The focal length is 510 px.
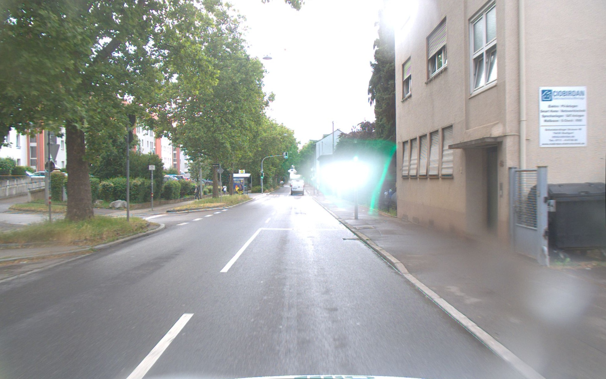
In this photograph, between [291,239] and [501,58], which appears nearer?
[501,58]

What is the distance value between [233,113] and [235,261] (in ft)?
97.8

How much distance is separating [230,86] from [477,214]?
91.2 ft

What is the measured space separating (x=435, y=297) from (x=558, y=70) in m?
6.19

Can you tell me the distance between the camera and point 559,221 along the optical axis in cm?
975

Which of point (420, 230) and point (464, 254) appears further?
point (420, 230)

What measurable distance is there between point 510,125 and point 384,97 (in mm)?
14602

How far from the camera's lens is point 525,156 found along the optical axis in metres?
10.6

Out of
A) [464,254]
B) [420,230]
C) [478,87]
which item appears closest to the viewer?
[464,254]

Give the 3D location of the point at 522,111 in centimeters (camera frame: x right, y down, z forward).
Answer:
(448, -149, 1065)

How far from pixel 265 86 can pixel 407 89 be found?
78.3 feet

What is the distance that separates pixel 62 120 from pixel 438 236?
10.2 meters

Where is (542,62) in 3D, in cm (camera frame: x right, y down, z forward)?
(491, -248, 1069)

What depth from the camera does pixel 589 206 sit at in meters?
9.69

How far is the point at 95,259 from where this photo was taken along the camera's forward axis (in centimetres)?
1070

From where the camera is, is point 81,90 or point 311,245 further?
point 81,90

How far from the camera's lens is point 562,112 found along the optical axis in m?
10.7

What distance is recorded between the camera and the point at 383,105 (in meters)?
25.6

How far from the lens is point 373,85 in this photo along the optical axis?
30938mm

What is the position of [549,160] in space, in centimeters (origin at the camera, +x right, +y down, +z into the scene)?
(508, -52, 1071)

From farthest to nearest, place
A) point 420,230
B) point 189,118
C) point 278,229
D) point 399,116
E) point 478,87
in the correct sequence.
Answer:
1. point 189,118
2. point 399,116
3. point 278,229
4. point 420,230
5. point 478,87

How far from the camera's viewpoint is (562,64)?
10.7 m

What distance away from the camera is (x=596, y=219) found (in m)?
9.74
